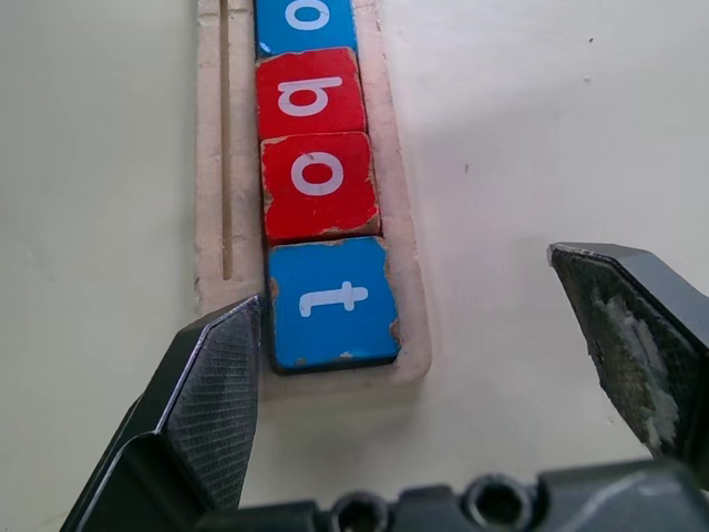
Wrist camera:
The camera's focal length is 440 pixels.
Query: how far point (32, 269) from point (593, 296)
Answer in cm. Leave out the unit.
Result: 14.1
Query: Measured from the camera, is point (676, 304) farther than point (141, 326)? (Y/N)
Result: N
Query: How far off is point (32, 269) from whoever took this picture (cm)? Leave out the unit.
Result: 12.2
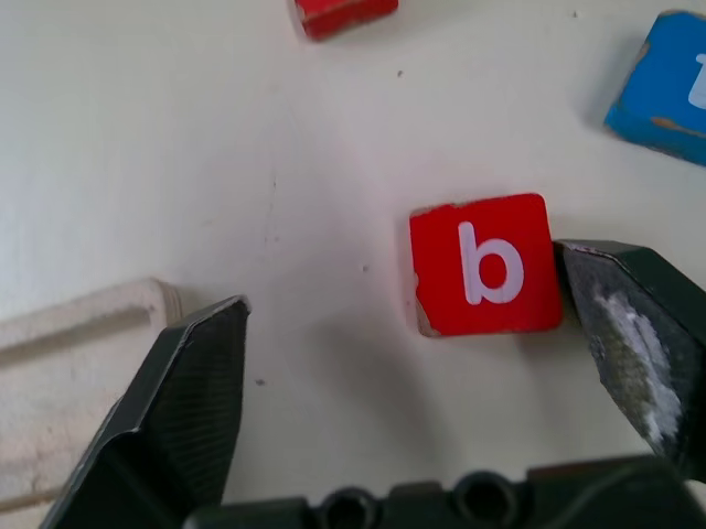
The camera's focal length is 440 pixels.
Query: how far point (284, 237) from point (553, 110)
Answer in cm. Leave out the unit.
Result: 8.1
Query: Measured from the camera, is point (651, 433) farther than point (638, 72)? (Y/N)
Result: N
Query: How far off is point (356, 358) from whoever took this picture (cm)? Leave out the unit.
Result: 11.2
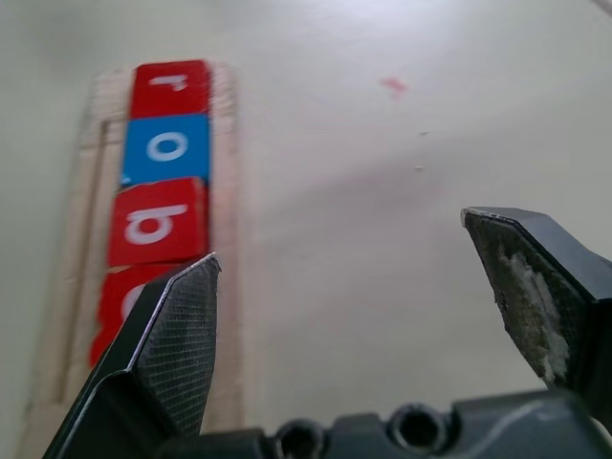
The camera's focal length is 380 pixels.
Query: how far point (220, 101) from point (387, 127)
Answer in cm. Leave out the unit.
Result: 7.3
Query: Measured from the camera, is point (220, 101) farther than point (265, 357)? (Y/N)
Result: Y
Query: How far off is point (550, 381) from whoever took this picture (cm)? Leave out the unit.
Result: 7.0
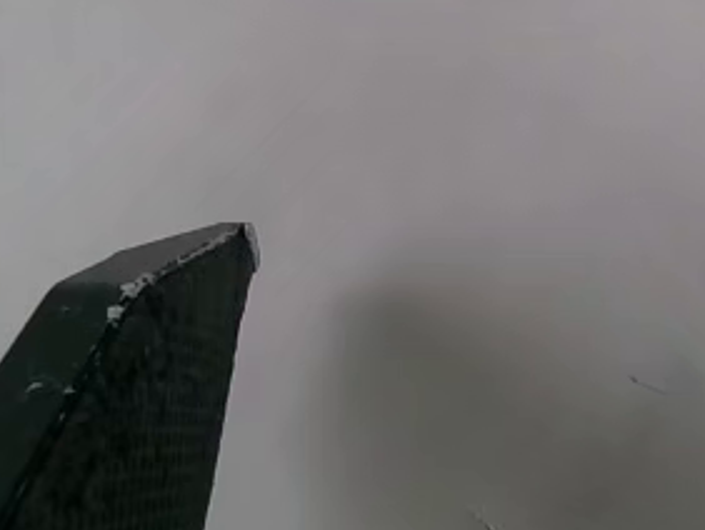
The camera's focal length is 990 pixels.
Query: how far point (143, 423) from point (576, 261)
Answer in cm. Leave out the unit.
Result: 7.1
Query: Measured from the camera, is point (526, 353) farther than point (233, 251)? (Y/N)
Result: Y
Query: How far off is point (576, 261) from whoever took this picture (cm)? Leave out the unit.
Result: 13.1
